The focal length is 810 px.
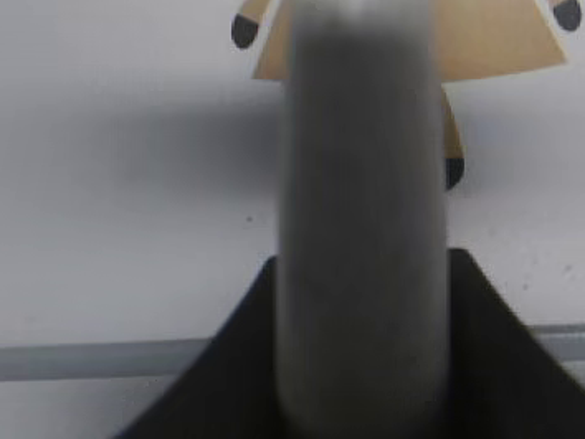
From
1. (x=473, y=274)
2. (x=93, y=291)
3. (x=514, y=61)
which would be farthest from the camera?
(x=93, y=291)

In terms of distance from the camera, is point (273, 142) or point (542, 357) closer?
point (542, 357)

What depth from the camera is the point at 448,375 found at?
9.7 centimetres

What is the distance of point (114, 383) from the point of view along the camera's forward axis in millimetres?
197

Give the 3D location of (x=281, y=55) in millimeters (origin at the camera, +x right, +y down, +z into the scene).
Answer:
(-2, -33, 161)

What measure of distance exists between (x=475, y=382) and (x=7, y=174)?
125 mm

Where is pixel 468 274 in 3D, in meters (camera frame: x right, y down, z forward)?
(0.024, 0.008, 0.109)

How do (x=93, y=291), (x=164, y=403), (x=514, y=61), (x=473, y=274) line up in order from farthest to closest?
(x=93, y=291), (x=514, y=61), (x=473, y=274), (x=164, y=403)

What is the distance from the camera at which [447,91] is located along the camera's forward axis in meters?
0.16

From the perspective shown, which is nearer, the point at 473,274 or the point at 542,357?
the point at 542,357

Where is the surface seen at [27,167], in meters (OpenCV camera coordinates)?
(-0.055, -0.011, 0.178)

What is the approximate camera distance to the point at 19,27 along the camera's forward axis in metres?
0.17

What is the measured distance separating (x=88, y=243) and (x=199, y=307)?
2.7 centimetres

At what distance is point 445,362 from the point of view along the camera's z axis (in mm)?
97

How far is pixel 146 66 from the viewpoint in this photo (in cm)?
16.6

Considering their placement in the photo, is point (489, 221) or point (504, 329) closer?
point (504, 329)

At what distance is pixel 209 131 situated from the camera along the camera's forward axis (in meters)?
0.17

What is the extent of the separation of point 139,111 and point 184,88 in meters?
0.01

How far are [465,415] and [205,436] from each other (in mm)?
30

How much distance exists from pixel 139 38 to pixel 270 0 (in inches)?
1.09

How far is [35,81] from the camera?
0.562 feet

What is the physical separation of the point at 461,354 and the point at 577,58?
8.3cm

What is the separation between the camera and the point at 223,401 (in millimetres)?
84
